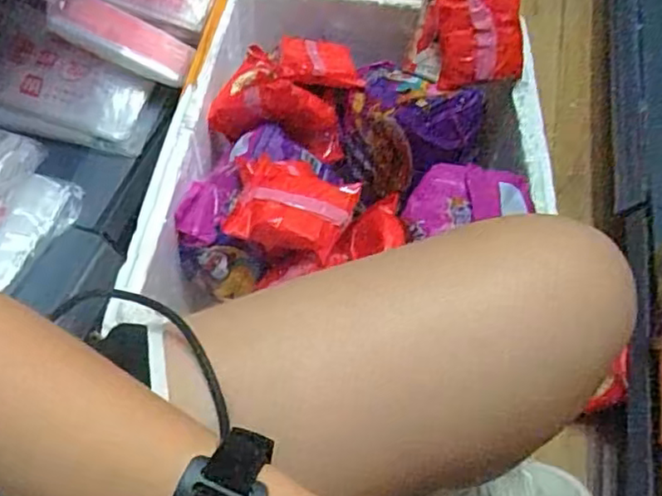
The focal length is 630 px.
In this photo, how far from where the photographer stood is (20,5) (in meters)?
0.78

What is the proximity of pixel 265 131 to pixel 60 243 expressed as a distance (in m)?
0.28

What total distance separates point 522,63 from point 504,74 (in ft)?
0.14

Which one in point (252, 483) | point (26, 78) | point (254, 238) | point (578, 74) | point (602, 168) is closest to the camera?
point (252, 483)

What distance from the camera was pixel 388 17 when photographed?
0.90m

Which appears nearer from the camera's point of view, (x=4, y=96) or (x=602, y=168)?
(x=4, y=96)

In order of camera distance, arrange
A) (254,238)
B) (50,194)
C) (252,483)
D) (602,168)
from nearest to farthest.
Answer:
(252,483)
(254,238)
(50,194)
(602,168)

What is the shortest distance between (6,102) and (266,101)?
0.36m

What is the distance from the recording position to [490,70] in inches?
31.37

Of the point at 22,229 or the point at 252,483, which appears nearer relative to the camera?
the point at 252,483

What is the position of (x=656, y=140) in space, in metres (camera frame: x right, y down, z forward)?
(0.546, -0.180, 1.057)

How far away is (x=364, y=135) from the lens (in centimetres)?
82.9

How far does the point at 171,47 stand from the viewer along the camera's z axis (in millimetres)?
863

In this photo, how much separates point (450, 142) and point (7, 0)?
1.933 ft

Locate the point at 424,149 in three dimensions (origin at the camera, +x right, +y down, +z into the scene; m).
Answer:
(0.120, -0.128, 0.807)

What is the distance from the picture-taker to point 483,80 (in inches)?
31.54

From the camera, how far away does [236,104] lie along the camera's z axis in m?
0.77

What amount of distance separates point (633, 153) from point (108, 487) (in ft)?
3.41

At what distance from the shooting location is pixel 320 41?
88.1 cm

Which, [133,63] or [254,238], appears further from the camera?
[133,63]

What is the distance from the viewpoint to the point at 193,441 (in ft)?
0.93

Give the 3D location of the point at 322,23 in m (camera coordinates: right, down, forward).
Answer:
(-0.012, -0.329, 0.911)

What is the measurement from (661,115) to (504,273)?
0.90m
